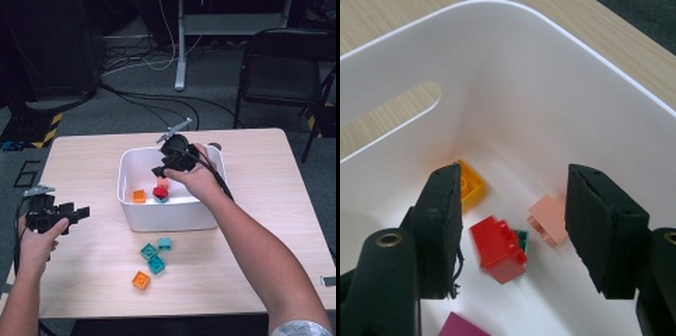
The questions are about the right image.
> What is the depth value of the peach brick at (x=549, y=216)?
22.0cm.
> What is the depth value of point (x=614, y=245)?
7.4cm.
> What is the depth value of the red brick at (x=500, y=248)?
18.8cm.
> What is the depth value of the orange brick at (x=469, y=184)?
24.1cm.
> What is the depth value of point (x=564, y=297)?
22.4cm.
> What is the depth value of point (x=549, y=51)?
15.6cm.
